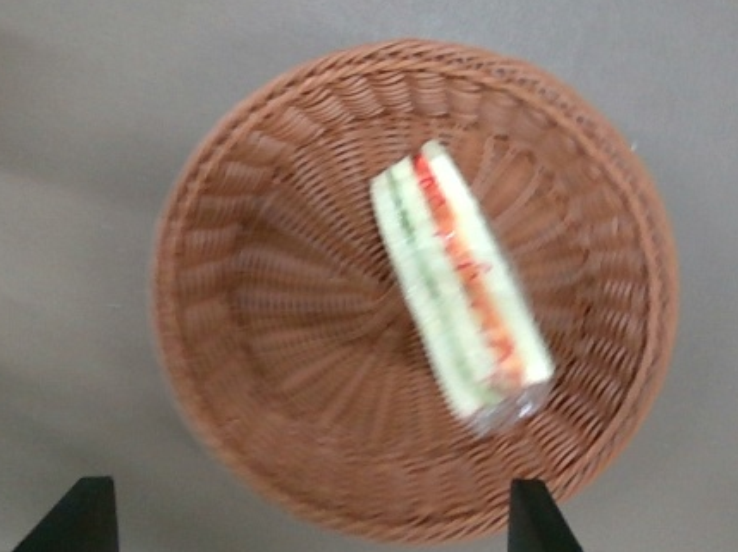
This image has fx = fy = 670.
Suppose a drawer is sized exactly for the basket at (x=262, y=351). Could the sandwich go in it? yes
On a crowded shelf, which would be easier to squeeze into a gap, the sandwich or the basket at (x=262, y=351)? the sandwich
